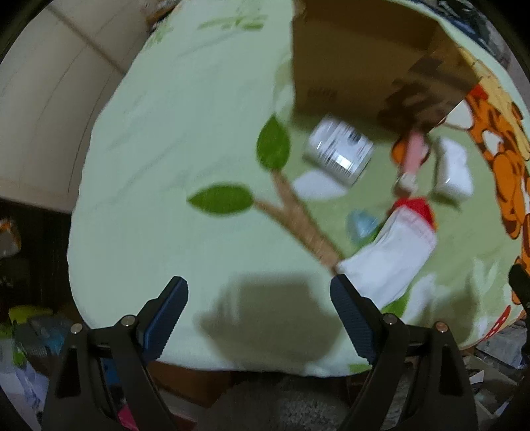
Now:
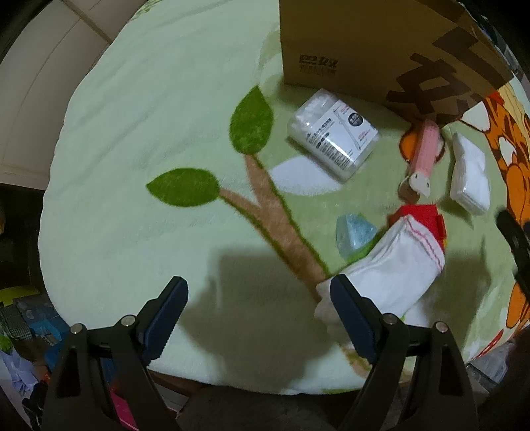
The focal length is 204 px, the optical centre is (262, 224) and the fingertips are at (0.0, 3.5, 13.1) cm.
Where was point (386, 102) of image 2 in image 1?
[377, 120]
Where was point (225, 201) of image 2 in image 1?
[258, 209]
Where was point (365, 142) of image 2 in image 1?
[363, 154]
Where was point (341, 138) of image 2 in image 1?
[344, 153]
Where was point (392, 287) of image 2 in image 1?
[395, 261]
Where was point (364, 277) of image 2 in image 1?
[371, 255]
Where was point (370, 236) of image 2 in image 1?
[373, 226]
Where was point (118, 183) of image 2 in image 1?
[157, 198]
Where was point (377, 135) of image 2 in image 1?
[372, 147]
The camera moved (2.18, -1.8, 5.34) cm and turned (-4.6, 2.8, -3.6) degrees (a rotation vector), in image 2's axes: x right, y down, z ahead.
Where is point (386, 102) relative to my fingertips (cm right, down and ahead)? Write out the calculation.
Same point in image 1: (377, 120)
Lens distortion: large, but it has little effect on this depth
With the camera's turn undone = (377, 120) rotated by (4.6, -2.8, 3.6) degrees = (376, 109)
Shift in x = 376 − 386 = -10 px
Pixels from centre = 376 − 262 = 114 px
Depth = (focal length × move right − pixels from centre × move ahead) ÷ shift = (204 × 2.18 − 114 × 5.34) ÷ (-10) = (444.72 − 608.76) ÷ (-10) = -164.04 ÷ (-10) = 16.4 cm
Right of the camera ≈ 13.6 cm
Down from the camera ≈ -13.4 cm
From the fingertips = (right, down, depth) − fingertips = (13.6, -13.4, 16.4) − (0.0, 3.5, 13.1) = (13.6, -16.9, 3.3) cm
Between the fingers? no
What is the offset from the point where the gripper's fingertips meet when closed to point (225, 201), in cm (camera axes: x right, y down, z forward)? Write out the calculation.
Same point in image 1: (258, 209)
Lens distortion: small
With the camera's turn undone = (258, 209) rotated by (4.6, -2.8, 3.6) degrees = (249, 192)
Shift in x = 249 − 225 = 24 px
Pixels from centre = 249 − 262 = -13 px
Depth = (focal length × move right − pixels from centre × move ahead) ÷ shift = (204 × 2.18 − (-13) × 5.34) ÷ 24 = (444.72 − (-69.42)) ÷ 24 = 514.14 ÷ 24 = 21.4 cm
Right of the camera = (x − centre x) × depth ÷ focal length = (225 − 262) × 21.4 ÷ 204 = -3.9 cm
Down from the camera = (y − centre y) × depth ÷ focal length = (201 − 224) × 21.4 ÷ 204 = -2.4 cm
From the fingertips = (right, down, depth) − fingertips = (-3.9, -2.4, 21.4) − (0.0, 3.5, 13.1) = (-3.9, -5.9, 8.3) cm
Between the fingers? no
